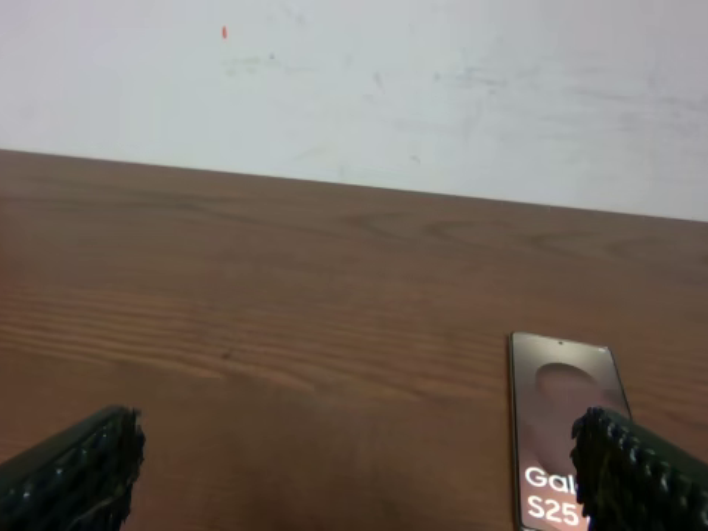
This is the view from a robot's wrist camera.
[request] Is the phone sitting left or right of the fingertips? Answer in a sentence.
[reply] The answer is right.
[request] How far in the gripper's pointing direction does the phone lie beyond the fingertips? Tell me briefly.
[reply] 0.212 m from the fingertips.
